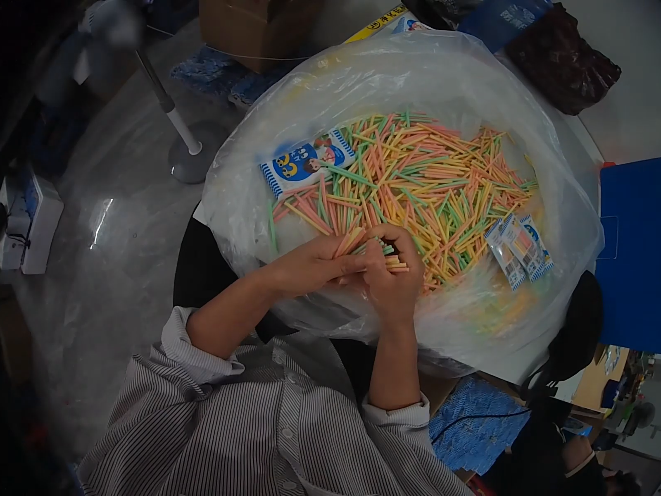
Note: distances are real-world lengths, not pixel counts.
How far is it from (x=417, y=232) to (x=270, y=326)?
310 mm

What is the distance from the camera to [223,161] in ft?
0.69

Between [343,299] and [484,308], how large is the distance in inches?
8.31

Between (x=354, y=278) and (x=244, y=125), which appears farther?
(x=354, y=278)

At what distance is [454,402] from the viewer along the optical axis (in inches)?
16.52

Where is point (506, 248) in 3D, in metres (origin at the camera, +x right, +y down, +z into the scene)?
(0.266, -0.002, 0.319)

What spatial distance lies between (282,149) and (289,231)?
99 millimetres

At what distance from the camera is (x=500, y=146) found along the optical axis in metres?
0.36

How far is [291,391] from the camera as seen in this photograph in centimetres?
26.6

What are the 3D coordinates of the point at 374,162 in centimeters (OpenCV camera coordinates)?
(5.1, -10.4, 29.2)

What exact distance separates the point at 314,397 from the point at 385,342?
0.12 metres

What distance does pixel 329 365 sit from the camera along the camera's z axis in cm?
40.7

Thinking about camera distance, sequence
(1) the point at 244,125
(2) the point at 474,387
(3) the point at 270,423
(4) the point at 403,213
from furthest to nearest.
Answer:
1. (2) the point at 474,387
2. (4) the point at 403,213
3. (3) the point at 270,423
4. (1) the point at 244,125

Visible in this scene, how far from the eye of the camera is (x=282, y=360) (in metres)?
0.34

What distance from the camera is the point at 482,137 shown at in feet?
1.13

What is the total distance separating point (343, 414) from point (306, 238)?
22.2cm

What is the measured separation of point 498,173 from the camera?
338 millimetres

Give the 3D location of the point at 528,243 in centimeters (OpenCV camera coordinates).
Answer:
(31.8, -1.1, 31.8)

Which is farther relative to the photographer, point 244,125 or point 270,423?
point 270,423

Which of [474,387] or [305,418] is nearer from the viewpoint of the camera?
[305,418]

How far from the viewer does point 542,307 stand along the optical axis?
31.8 centimetres

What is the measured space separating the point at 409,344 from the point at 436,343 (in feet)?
0.25

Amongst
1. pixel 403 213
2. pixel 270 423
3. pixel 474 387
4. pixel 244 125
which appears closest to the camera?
pixel 244 125
